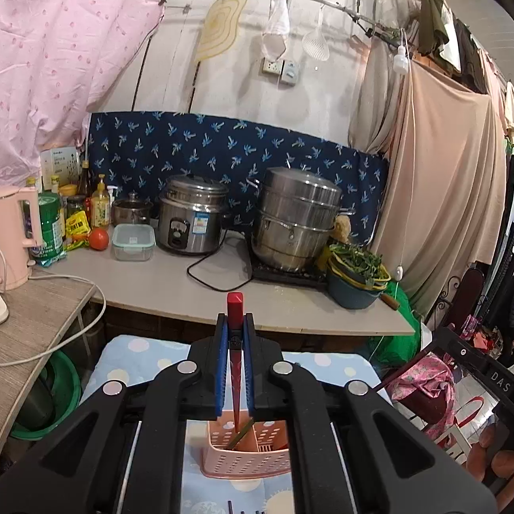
> i need to know: does the steel steamer pot located at x=299, y=204 go farther from the camera or closer to the camera when it's moved to the pink perforated utensil basket located at x=255, y=457?
(A) farther
(B) closer
(B) closer
> Looking at the picture, is the steel steamer pot located at x=299, y=204 down or up from the pink perforated utensil basket located at x=255, y=457? Just say which.
(A) down
(B) up
(B) up
> Is the width of the steel steamer pot located at x=299, y=204 smaller than 450 millimeters?
(A) Yes
(B) No
(A) Yes
